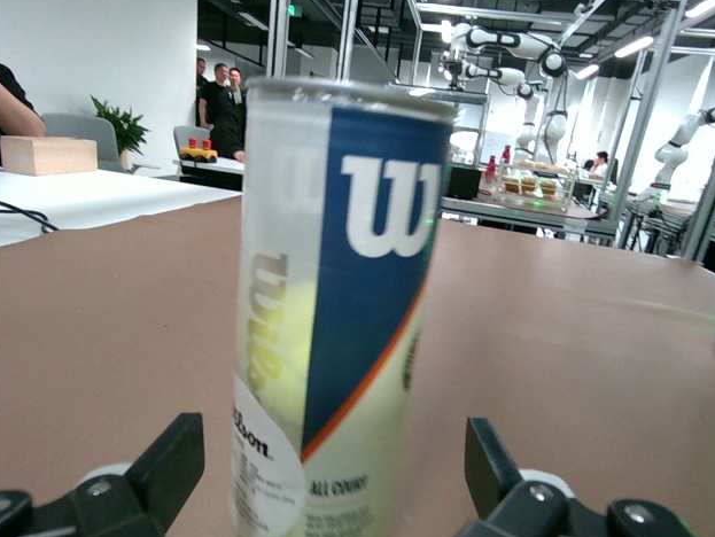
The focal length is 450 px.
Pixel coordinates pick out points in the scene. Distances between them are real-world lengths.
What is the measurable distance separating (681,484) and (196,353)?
38.0 centimetres

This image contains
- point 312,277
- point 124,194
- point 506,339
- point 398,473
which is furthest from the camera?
point 124,194

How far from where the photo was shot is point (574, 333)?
0.54 m

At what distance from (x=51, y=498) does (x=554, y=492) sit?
251 millimetres

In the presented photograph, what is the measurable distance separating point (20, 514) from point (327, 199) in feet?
0.34

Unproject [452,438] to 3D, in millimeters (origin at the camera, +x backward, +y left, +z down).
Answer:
(-317, -68, 123)

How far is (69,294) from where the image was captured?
480mm

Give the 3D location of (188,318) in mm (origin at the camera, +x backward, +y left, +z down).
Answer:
(-459, 174, 52)

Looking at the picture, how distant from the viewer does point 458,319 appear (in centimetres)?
54.6

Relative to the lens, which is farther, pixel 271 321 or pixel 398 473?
pixel 398 473

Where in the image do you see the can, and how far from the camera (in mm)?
[329, 326], 145 mm

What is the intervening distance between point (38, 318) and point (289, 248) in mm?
397

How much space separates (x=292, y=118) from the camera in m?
0.13

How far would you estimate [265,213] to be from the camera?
143mm

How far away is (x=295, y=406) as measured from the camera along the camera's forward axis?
0.15m

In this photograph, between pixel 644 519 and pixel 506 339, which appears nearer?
pixel 644 519

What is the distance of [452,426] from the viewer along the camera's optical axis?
33.2 cm

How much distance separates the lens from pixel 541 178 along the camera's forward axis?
6.602 ft
